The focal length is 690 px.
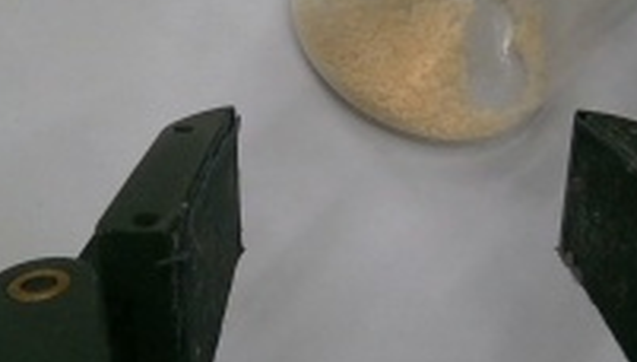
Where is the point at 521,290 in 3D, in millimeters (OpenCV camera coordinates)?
(50, 27, 170)

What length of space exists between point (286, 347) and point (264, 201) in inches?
1.35

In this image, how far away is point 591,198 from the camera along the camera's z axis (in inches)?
3.80

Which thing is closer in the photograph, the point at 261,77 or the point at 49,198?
the point at 49,198

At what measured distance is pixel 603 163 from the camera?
9.2cm

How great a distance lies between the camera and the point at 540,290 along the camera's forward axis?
171mm

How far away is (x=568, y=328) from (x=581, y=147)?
3.31 inches

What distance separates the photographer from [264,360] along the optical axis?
0.15 m

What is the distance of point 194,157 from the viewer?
3.51 inches

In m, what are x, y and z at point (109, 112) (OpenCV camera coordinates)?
(-0.049, -0.016, 0.164)

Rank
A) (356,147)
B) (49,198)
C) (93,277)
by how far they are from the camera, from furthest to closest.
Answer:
(356,147) → (49,198) → (93,277)

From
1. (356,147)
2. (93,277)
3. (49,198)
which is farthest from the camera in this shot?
(356,147)

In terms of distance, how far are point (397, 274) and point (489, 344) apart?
2.7 cm

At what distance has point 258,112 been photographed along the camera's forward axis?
173 millimetres

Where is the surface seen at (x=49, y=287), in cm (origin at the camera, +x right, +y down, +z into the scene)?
(-2.7, 1.1, 7.1)

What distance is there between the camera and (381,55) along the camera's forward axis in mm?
172

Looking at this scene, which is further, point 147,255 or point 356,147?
point 356,147

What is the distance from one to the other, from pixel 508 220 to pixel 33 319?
136 millimetres

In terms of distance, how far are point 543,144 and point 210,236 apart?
129 mm

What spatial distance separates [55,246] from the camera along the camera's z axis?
14.9cm

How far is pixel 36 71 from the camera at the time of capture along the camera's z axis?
16.4 centimetres

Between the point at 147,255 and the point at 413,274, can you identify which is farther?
the point at 413,274

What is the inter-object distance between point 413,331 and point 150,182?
3.70 inches
